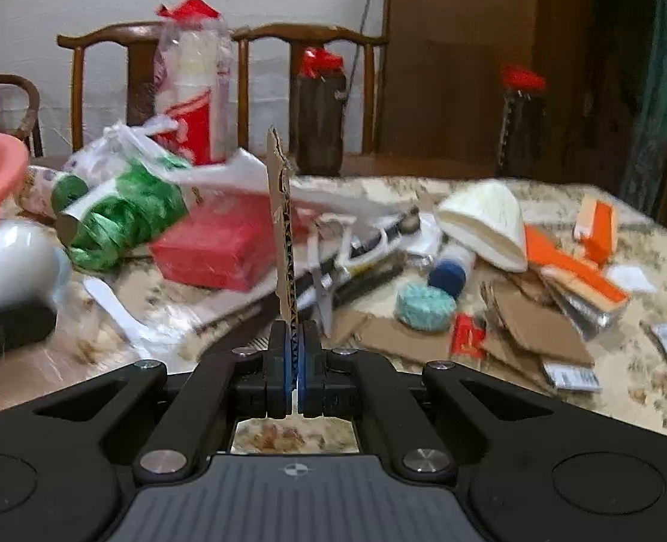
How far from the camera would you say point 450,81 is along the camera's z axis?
3.587 ft

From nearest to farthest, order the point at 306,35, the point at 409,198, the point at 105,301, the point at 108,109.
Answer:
1. the point at 105,301
2. the point at 409,198
3. the point at 306,35
4. the point at 108,109

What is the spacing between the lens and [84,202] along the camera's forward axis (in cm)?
37.8

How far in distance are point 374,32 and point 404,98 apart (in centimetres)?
30.2

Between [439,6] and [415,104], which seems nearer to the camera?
[439,6]

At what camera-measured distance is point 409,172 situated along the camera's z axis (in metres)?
0.653

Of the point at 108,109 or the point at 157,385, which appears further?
the point at 108,109

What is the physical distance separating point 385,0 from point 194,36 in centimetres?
116.8

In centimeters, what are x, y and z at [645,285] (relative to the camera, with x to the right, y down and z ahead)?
(32.1, 2.4, 38.1)

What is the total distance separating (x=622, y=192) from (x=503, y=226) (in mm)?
1005

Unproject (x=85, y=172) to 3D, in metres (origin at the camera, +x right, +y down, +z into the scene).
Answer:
(-0.286, -0.109, 0.454)

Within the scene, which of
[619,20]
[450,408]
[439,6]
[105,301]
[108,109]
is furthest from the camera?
[108,109]

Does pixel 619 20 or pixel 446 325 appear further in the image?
pixel 619 20

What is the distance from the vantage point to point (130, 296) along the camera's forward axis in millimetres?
327

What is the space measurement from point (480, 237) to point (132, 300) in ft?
0.952

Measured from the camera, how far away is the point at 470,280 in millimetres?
377

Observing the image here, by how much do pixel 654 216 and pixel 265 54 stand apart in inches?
53.76

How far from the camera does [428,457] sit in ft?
0.200

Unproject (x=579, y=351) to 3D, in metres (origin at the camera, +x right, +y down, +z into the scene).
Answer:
(0.174, 0.060, 0.280)

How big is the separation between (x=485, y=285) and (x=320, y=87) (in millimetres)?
364

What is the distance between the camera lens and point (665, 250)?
0.460 m

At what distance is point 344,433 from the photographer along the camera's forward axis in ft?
0.775

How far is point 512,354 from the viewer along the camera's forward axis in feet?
0.932
